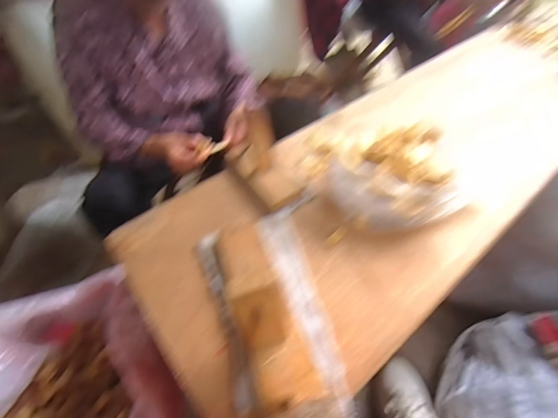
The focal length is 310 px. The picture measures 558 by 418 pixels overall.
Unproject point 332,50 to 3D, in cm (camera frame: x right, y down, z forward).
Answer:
(26.0, -76.7, 149.2)

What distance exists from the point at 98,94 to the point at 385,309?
2.365ft

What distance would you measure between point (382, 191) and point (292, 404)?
27.6 centimetres

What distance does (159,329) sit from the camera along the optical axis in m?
0.356

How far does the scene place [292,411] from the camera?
267mm

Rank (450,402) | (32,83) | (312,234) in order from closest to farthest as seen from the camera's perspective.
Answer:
1. (312,234)
2. (450,402)
3. (32,83)

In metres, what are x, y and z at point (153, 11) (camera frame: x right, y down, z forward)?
(-0.263, -0.414, 0.648)

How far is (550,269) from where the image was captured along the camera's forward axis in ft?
2.310

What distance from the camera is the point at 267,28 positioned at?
1594 millimetres

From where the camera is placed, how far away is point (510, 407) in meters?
0.542

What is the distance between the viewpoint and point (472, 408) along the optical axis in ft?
1.893

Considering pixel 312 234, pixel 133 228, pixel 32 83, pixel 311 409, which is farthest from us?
pixel 32 83

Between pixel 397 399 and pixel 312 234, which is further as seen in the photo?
pixel 397 399

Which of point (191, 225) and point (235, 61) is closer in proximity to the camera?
point (191, 225)

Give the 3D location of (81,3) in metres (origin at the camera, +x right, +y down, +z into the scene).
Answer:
(-0.389, -0.404, 0.608)

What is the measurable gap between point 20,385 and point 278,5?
171.0 centimetres

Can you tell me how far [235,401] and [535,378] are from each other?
582 mm

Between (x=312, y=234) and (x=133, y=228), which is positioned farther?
(x=133, y=228)

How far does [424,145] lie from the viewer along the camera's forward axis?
0.467 metres

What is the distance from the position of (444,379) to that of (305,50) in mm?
1532

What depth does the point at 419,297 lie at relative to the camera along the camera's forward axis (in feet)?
1.208

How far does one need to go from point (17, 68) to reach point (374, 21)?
1582 millimetres

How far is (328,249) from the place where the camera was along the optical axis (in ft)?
1.389
